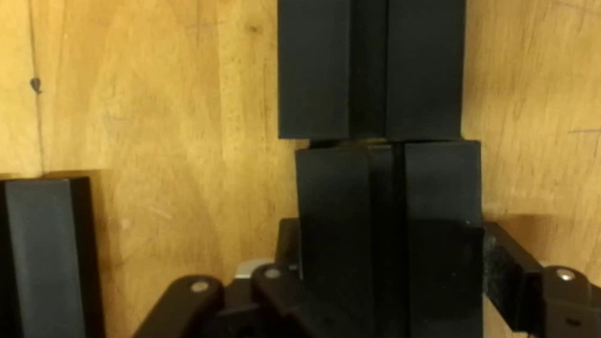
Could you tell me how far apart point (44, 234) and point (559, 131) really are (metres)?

Roughly 0.198 m.

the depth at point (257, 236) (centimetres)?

Roughly 17.8 cm.

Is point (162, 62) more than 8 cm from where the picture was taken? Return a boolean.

True

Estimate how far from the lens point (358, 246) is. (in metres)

Roughly 0.150 m.

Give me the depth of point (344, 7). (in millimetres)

Roughly 145 mm.

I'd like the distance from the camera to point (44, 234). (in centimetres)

Roughly 17.2 cm.

